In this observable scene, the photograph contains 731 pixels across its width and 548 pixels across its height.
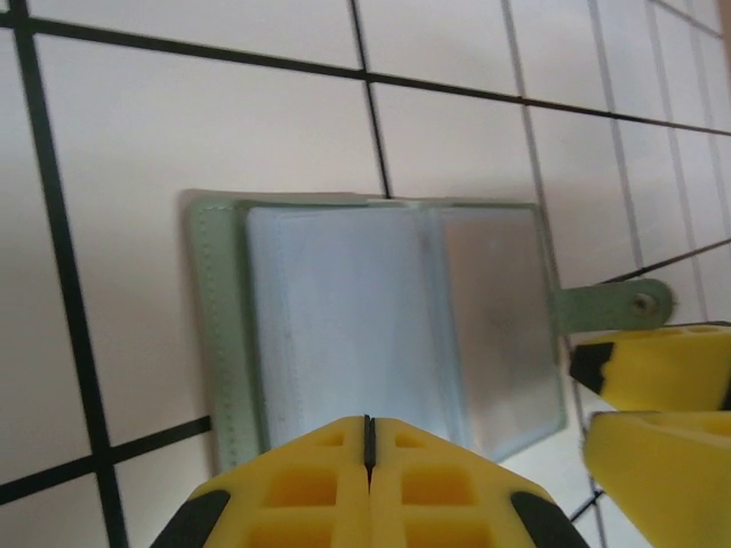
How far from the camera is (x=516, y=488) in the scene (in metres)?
0.065

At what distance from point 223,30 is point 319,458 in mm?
120

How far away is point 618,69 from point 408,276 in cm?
24.9

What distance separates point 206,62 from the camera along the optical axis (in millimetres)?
125

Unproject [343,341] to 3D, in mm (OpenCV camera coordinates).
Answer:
(-6, 20, 136)

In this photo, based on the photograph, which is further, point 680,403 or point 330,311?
point 680,403

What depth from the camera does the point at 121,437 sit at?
0.104m

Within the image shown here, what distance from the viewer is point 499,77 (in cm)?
21.1

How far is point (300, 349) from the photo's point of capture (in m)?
0.128

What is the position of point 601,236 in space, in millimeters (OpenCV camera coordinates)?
(135, -23, 254)

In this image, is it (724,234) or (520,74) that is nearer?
(520,74)

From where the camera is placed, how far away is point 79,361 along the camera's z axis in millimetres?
100

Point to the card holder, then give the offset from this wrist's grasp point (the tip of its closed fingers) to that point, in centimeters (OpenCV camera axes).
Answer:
(388, 331), offset (0.7, -1.6, 5.2)

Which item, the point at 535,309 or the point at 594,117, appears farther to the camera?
the point at 594,117

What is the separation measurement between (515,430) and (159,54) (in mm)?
180

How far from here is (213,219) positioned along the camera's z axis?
0.398 feet

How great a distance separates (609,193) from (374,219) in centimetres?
18.8

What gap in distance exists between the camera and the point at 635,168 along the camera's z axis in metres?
0.294
